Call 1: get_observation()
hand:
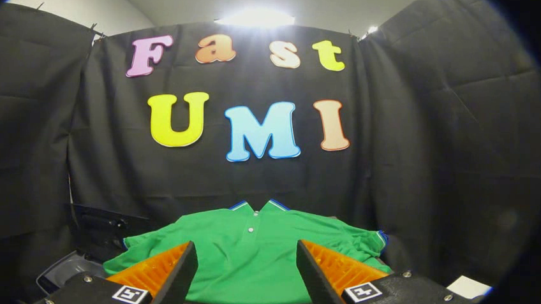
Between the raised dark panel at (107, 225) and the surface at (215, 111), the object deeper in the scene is the surface at (215, 111).
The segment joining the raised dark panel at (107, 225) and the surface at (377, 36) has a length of 161 cm.
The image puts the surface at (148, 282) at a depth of 8 cm.
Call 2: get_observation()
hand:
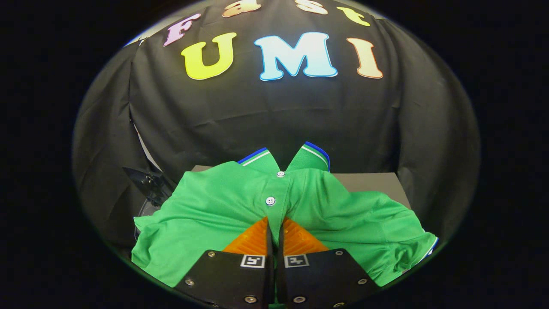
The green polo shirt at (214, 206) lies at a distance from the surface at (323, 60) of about 71 cm.
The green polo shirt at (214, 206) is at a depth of 15 cm.
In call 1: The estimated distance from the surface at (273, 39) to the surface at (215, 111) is 63 cm.
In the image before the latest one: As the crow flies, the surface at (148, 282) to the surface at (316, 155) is 98 cm.
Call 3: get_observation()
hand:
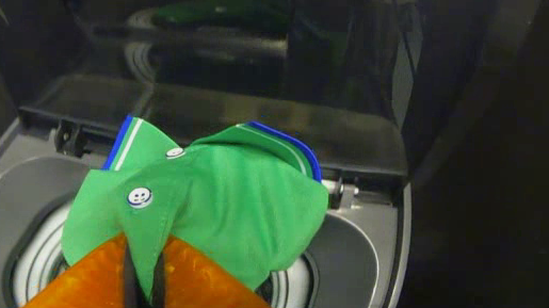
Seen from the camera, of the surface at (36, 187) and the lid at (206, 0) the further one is the surface at (36, 187).
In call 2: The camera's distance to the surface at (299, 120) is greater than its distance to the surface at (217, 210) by 50 cm.
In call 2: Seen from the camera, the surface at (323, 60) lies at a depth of 45 cm.
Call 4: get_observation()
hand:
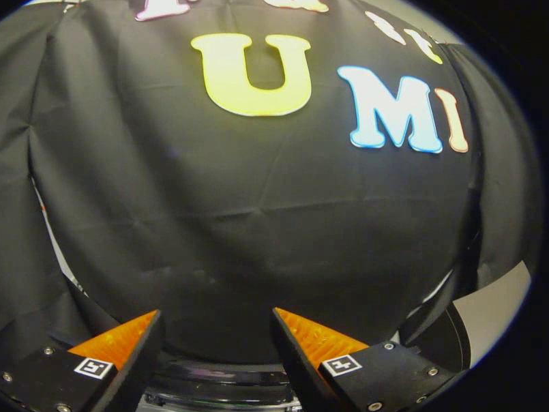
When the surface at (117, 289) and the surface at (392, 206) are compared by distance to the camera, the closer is the surface at (117, 289).
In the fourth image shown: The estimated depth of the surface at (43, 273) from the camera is 30 cm.
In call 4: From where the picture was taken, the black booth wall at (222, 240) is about 55 cm away.
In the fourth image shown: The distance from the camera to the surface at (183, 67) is 43 cm.
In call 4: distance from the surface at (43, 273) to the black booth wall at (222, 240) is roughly 50 cm
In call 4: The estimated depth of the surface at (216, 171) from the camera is 51 cm.
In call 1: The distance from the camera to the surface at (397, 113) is 88 cm.
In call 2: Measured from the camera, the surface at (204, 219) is 14 cm away.
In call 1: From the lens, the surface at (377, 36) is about 95 cm away.
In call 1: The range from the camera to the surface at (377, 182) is 96 cm.
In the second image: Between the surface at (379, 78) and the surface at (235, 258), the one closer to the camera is the surface at (235, 258).
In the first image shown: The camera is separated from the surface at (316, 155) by 101 cm.
